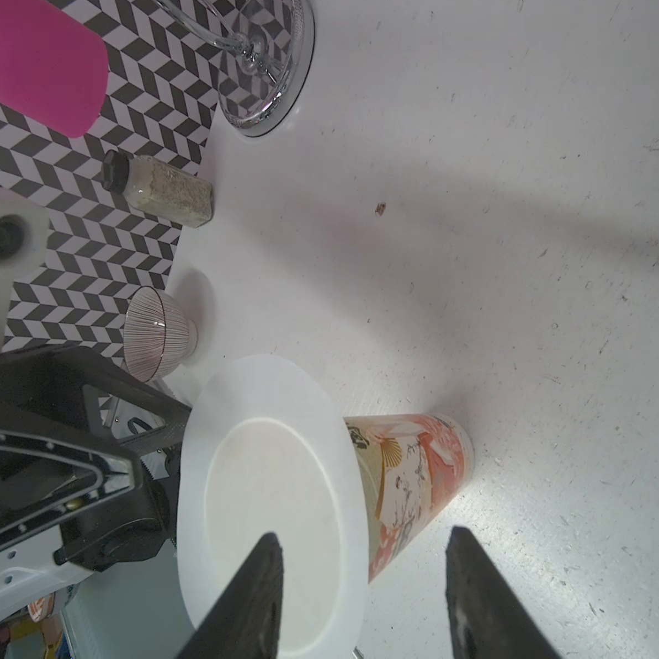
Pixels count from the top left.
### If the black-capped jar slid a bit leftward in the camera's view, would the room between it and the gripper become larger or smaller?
larger

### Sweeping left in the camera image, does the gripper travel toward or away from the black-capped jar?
toward

